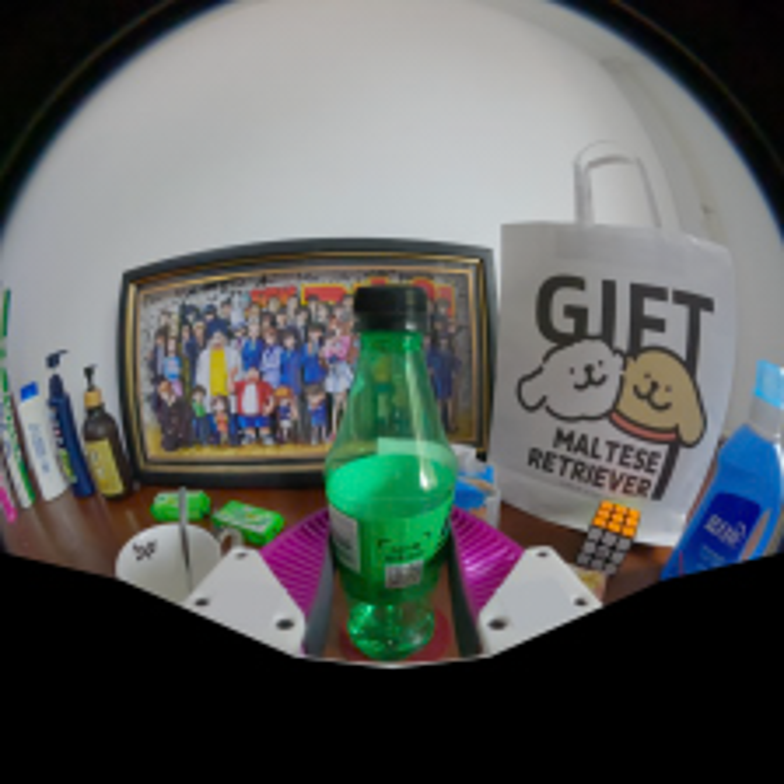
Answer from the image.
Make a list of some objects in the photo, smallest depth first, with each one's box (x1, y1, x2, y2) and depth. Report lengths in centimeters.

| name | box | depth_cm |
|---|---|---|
| rubik's cube | [578, 500, 640, 574] | 21.3 |
| green snack packet | [214, 500, 284, 546] | 29.4 |
| green snack packet | [150, 490, 210, 522] | 31.8 |
| framed group picture | [119, 238, 497, 486] | 39.3 |

